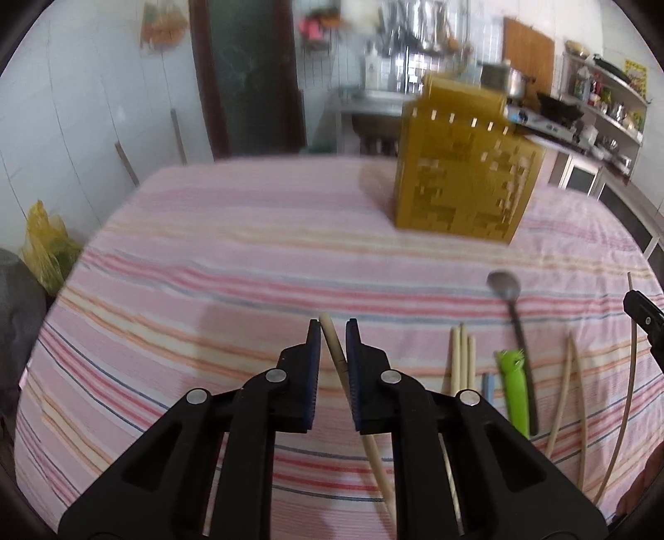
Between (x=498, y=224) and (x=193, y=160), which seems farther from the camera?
(x=193, y=160)

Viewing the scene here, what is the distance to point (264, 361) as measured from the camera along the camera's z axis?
0.172 metres

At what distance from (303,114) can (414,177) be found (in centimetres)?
137.1

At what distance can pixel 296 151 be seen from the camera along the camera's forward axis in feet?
4.937

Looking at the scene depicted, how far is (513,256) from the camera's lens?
0.785 feet

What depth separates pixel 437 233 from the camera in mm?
270

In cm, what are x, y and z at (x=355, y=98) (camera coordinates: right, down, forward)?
(9.8, -69.9, 91.4)

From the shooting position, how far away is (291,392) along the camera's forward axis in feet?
0.223

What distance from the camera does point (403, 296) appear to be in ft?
0.689

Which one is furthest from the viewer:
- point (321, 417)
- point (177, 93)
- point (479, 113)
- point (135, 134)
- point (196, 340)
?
point (177, 93)

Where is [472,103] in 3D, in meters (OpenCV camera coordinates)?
(0.161, -0.185, 0.219)

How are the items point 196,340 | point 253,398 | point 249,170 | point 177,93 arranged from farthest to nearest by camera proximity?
point 177,93 > point 249,170 > point 196,340 > point 253,398

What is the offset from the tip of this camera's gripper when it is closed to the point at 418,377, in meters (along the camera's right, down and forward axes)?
(0.060, 0.044, 0.029)

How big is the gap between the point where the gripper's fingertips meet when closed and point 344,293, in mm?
85

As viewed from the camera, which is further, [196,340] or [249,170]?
[249,170]

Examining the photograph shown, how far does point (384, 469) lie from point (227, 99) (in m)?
1.740

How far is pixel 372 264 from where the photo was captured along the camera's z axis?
0.775 feet

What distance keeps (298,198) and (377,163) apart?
157 millimetres

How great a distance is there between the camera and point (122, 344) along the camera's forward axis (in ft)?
0.553

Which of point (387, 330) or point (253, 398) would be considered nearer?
point (253, 398)

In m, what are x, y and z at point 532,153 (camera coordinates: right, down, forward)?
(0.199, -0.110, 0.179)

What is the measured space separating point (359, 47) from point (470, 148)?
131.7 centimetres

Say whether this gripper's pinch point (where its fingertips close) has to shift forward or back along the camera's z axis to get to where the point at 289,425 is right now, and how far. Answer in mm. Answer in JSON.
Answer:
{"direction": "back", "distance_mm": 72}

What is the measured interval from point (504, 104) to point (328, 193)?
0.258 m

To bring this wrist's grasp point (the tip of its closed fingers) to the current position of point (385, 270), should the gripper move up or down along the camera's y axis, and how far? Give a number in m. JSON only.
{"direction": "up", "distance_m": 0.030}

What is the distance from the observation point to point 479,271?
22.5 cm

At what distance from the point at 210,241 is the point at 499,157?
0.314m
